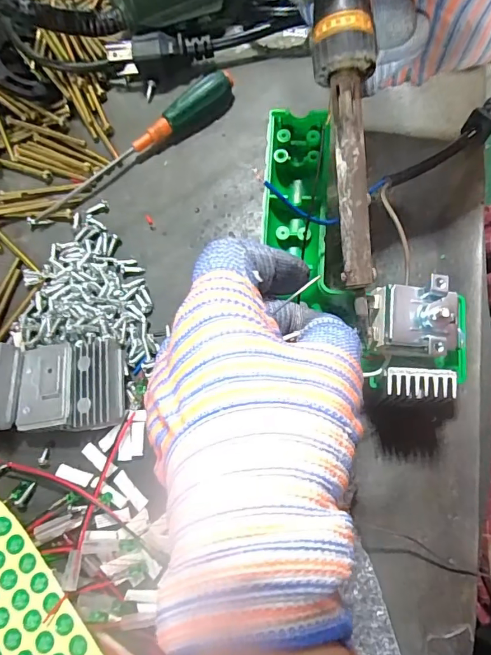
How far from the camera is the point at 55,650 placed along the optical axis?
0.191 metres

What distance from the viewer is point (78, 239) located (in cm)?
28.6

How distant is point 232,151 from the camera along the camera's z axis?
0.298 meters

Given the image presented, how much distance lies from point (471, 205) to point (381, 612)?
0.234 metres

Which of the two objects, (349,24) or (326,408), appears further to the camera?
(349,24)

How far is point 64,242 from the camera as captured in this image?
0.288m

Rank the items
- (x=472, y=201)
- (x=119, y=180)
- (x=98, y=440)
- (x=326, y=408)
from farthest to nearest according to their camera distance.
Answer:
(x=119, y=180) > (x=472, y=201) > (x=98, y=440) > (x=326, y=408)

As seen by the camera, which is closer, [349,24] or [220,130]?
[349,24]

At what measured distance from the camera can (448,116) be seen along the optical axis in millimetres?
288

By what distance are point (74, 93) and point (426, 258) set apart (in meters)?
0.253

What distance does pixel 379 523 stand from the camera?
20.6cm

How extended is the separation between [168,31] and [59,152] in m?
0.107

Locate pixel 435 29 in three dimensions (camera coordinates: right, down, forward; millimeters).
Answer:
(91, -136, 217)

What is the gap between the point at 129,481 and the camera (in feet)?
0.749

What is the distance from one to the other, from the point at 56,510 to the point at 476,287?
26.3cm

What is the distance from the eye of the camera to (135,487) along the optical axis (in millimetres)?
227

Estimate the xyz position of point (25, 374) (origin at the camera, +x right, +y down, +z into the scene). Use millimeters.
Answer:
(-119, 28, 247)

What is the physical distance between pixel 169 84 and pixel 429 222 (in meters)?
0.200

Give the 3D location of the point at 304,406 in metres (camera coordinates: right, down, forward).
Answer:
(0.016, 0.023, 0.116)

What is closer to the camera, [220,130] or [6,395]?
[6,395]

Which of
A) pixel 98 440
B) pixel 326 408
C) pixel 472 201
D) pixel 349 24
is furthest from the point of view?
pixel 472 201

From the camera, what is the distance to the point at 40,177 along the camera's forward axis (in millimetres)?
310

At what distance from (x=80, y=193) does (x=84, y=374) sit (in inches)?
4.90
